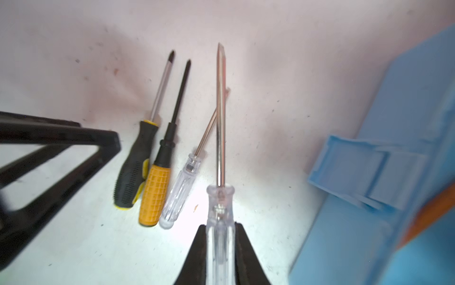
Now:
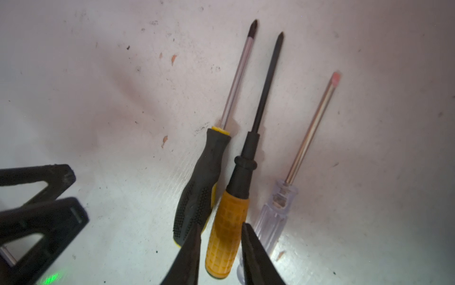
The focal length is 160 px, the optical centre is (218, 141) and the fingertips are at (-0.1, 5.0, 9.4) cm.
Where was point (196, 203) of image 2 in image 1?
[130, 172]
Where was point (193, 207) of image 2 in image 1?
[128, 176]
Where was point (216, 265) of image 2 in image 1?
[144, 216]
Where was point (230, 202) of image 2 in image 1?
[154, 170]
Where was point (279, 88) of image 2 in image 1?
[190, 95]
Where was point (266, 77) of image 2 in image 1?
[180, 87]
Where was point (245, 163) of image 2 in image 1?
[167, 143]
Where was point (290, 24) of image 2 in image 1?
[195, 55]
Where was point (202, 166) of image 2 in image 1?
[135, 147]
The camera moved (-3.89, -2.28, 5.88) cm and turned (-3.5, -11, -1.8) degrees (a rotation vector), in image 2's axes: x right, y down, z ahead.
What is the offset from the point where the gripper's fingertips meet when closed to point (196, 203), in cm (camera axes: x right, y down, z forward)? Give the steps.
Match in image 1: (130, 172)
Lens distortion: small
Corrected for the turn = (130, 172) rotated by (3.5, 11, 1.8) degrees = (166, 158)
Parallax in y = 158 - 203 = -45 px
Pixels from centre = 158 - 141 = 17 px
Depth = (focal length * move down - pixels from centre * move ahead) / parallax = (160 * (-2.28) - 17 * 5.88) / (-45) = (-364.8 - 99.96) / (-45) = -464.76 / (-45) = 10.3 cm
Right of the camera ~ -1.4 cm
Down from the camera ~ 3.7 cm
From the fingertips = (right, down, depth) - fingertips = (-1.4, 3.7, 10.3) - (-0.1, 5.0, 9.4) = (-1.3, -1.3, 0.9) cm
Would closing now pinch that exact spot? maybe
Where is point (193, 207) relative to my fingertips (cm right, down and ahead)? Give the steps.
Match in image 1: (128, 176)
Lens distortion: small
Corrected for the turn = (128, 176) rotated by (3.5, 11, 1.8) degrees = (165, 161)
Parallax in y = 161 - 207 = -46 px
Pixels from centre = 161 - 141 = 20 px
Depth = (focal length * move down - pixels from centre * move ahead) / parallax = (160 * (-2.28) - 20 * 5.88) / (-46) = (-364.8 - 117.6) / (-46) = -482.4 / (-46) = 10.5 cm
Right of the camera ~ -1.6 cm
Down from the camera ~ 4.1 cm
From the fingertips = (right, down, depth) - fingertips = (-1.6, 4.1, 10.5) - (-0.1, 5.0, 9.4) = (-1.5, -0.9, 1.1) cm
Would closing now pinch that exact spot? maybe
